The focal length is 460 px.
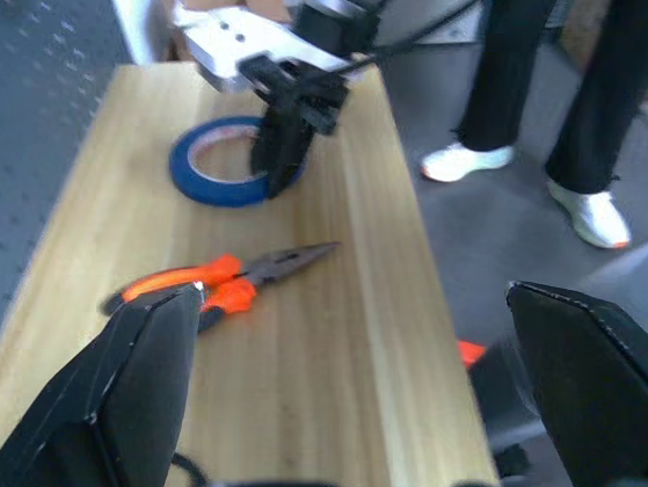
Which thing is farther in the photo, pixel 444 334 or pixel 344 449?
pixel 444 334

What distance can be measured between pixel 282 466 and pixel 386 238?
0.181 meters

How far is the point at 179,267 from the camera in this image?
327 millimetres

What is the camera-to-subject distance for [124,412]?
0.065 meters

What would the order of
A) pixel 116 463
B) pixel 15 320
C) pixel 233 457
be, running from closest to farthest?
1. pixel 116 463
2. pixel 233 457
3. pixel 15 320

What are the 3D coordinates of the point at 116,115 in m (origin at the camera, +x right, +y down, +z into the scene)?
(-0.208, -0.129, 0.460)

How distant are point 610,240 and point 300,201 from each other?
1019 millimetres

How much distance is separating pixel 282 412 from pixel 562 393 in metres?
0.194

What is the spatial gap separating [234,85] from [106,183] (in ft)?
0.565

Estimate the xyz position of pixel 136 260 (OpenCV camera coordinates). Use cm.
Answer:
(-13.6, 1.2, 32.9)

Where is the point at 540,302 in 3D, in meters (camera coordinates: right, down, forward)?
(0.044, 0.012, 0.093)

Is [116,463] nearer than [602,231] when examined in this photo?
Yes

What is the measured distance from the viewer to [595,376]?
0.242 ft

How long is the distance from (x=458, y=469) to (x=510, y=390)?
0.461ft

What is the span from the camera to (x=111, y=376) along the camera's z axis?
6.4 cm

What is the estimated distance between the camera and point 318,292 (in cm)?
31.2

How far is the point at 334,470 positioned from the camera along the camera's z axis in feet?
0.757

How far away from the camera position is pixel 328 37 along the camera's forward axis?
1.022ft

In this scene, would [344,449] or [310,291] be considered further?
[310,291]

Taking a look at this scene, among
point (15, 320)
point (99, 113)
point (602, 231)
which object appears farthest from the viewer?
point (602, 231)

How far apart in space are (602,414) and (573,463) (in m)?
0.013

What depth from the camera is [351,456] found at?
0.236m

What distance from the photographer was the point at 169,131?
0.445 metres
